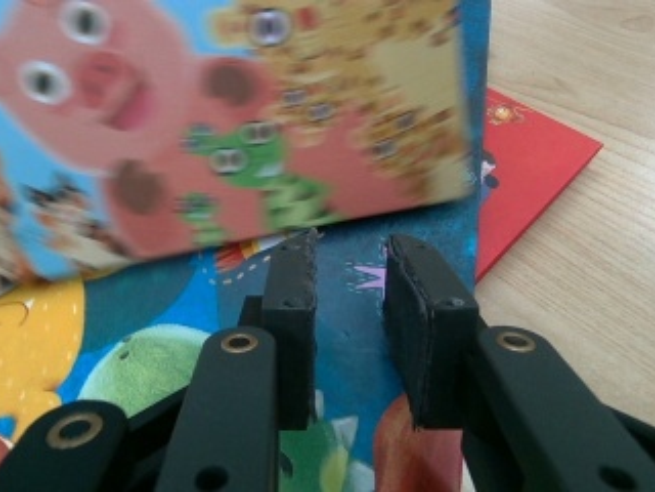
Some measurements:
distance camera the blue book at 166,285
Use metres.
0.128

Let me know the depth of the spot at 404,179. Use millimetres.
129

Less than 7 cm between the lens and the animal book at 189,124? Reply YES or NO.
NO

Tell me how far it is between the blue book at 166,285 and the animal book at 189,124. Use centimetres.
4.7

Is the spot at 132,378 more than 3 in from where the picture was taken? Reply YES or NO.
YES

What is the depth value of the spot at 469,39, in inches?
7.0

